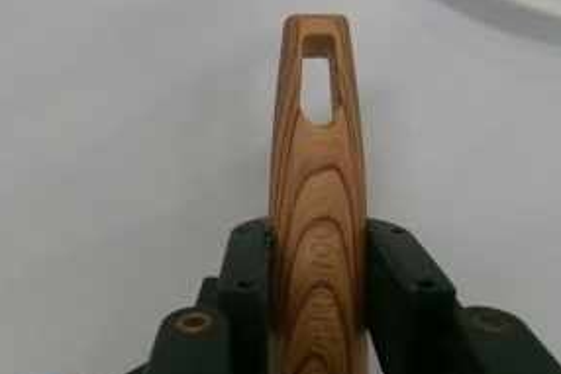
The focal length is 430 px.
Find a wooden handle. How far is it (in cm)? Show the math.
Position in the image: (316, 183)
Endpoints: (275, 240), (363, 240)
Apparent size = 363 - 275 = 88 px
Physical size ≈ 2.0 cm
Distance = focal length · physical size / apparent size = 430 · 2.0 / 88 = 9.8 cm
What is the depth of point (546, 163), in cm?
14.6
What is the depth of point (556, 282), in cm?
13.7
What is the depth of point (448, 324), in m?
0.07
